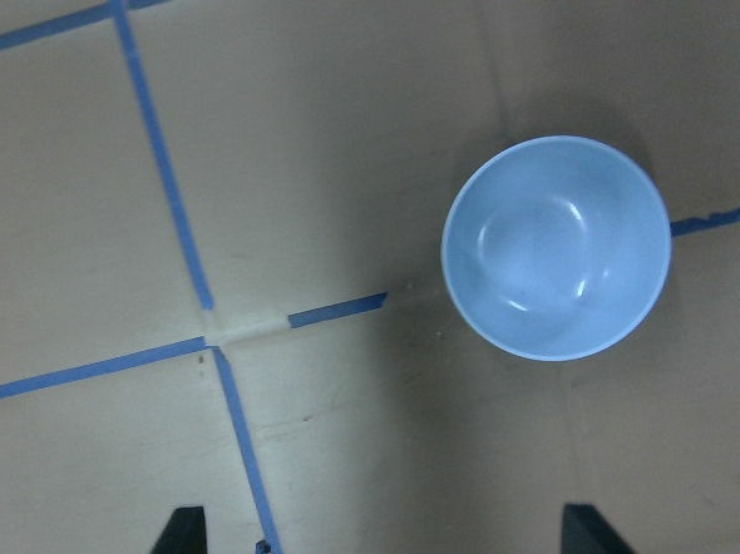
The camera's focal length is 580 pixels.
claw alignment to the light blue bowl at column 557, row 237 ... 0.135 metres right; 0.077 metres up.
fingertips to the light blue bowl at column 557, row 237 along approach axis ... 0.246 metres.
